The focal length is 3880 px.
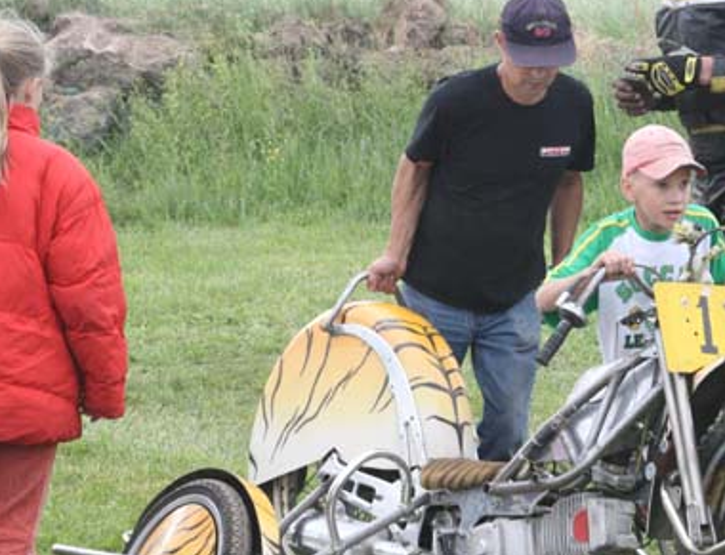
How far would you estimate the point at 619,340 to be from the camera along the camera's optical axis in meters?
11.0

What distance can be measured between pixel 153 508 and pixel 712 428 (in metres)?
2.21

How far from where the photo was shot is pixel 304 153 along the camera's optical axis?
29010mm

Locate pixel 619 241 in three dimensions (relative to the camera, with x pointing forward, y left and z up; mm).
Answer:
(11037, -730, 103)

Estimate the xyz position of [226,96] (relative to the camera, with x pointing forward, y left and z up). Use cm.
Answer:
(3009, 106, 141)

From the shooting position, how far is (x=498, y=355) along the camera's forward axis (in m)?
12.7

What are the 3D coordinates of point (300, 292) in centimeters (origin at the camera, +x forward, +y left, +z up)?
(2238, 36, -9)

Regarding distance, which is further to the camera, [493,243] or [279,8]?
[279,8]

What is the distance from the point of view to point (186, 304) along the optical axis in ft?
72.0

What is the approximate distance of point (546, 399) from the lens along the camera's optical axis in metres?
17.7

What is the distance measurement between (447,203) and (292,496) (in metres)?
1.08

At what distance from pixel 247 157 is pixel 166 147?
23.9 inches

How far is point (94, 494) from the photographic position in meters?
14.5

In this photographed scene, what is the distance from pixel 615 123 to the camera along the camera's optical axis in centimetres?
2850

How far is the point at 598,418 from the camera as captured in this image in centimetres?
1015

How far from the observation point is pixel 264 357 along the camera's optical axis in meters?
19.8

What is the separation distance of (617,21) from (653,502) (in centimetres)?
2667

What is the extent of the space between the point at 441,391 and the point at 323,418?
16.6 inches

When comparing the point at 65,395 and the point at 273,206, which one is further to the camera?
the point at 273,206

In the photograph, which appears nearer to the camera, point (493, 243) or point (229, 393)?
point (493, 243)

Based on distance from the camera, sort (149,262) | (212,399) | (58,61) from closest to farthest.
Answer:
(212,399) → (149,262) → (58,61)

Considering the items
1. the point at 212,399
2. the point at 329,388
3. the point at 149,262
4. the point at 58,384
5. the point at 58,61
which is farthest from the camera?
the point at 58,61

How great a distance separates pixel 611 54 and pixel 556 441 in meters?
21.3
